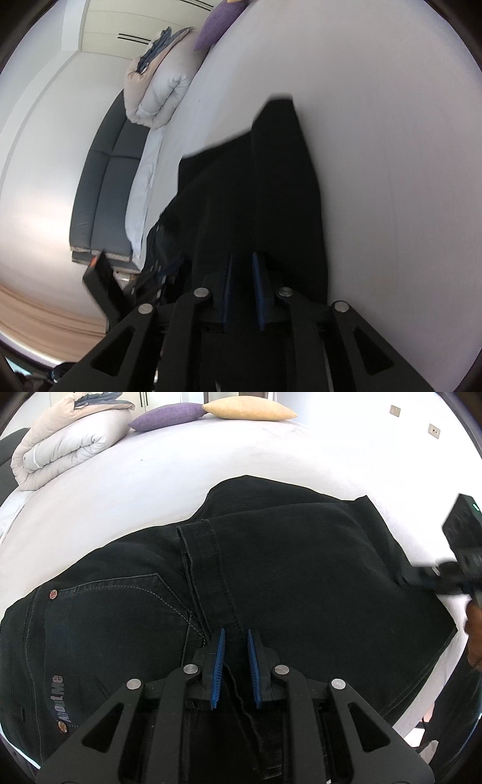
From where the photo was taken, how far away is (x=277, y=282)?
0.299ft

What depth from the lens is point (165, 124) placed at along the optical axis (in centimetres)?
115.2

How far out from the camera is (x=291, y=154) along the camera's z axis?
0.120 m

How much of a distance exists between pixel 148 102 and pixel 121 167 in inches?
29.67

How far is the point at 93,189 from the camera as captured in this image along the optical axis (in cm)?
121.4

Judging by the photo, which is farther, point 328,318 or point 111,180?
point 111,180

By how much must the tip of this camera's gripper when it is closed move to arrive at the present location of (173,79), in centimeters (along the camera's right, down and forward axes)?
(-35.4, -70.2, 61.3)

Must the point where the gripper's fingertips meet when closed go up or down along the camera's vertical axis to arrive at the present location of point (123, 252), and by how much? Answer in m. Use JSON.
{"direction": "down", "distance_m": 0.319}

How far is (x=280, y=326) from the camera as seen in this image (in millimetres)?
66

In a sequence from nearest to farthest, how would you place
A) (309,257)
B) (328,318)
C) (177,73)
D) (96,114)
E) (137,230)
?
(328,318) < (309,257) < (177,73) < (137,230) < (96,114)

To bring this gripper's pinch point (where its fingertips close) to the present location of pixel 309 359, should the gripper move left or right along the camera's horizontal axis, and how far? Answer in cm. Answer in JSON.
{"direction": "right", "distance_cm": 2.1}

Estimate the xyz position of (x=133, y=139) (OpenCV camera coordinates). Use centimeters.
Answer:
(-104.2, -66.7, 146.9)

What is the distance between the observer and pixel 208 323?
66mm

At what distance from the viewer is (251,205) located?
14.5 centimetres

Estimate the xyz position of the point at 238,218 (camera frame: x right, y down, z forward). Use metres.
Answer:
(-0.003, 0.009, 0.153)

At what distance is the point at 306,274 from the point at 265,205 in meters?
0.052

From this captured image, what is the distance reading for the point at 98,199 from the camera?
1225mm

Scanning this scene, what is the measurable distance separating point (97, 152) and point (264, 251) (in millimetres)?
1875

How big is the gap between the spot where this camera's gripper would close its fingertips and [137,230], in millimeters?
1103

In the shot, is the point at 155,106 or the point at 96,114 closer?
the point at 155,106

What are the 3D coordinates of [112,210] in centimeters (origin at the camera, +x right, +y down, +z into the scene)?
(-106.9, 1.5, 126.7)

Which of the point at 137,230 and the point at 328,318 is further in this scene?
the point at 137,230

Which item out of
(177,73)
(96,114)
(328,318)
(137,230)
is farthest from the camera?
(96,114)

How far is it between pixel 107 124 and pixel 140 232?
129.2 cm

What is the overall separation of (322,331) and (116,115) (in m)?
2.159

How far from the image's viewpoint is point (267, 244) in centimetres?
11.7
